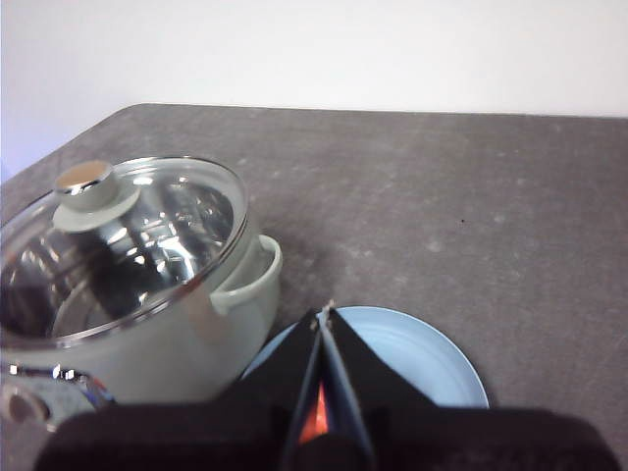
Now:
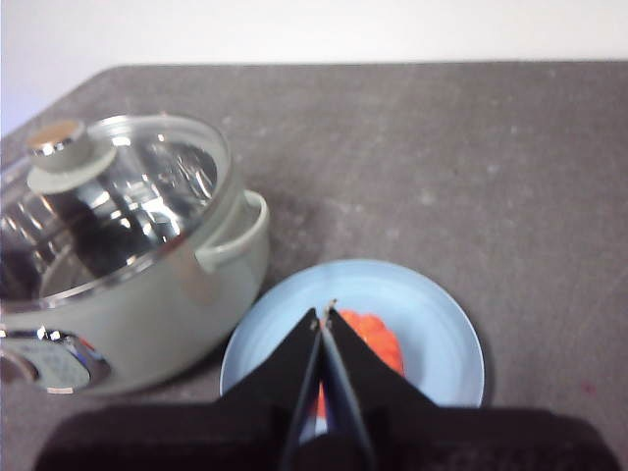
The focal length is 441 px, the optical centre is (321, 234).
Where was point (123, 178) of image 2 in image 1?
[141, 215]
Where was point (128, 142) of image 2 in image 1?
[149, 182]
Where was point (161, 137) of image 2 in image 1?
[182, 179]
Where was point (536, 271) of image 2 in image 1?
[542, 324]
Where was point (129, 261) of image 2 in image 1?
[141, 298]
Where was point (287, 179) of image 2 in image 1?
[299, 221]
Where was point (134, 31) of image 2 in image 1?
[157, 73]
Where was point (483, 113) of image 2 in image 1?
[490, 164]
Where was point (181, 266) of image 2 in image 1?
[195, 308]
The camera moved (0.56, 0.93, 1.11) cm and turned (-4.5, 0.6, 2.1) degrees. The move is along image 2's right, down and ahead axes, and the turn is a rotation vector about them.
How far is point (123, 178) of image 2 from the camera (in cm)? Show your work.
In image 1: (141, 215)
Lens distortion: small
Corrected for the turn = (141, 215) rotated by (4.5, -0.6, -2.1) degrees = (133, 187)
Parallax in x = 133 - 123 = 10 px
Pixels from centre = 133 - 321 = -188 px
Depth = (focal length · move right - pixels from centre · move ahead) / parallax = (441 · 0.56 - (-188) · 1.11) / 10 = (246.96 - (-208.68)) / 10 = 455.64 / 10 = 45.6 cm
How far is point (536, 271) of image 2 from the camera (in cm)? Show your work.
In image 1: (542, 324)
Lens distortion: small
Corrected for the turn = (542, 324) rotated by (4.5, -0.6, -2.1) degrees = (536, 280)
Parallax in y = 280 - 271 = 9 px, too small to triangulate
Depth ≈ 39.8 cm
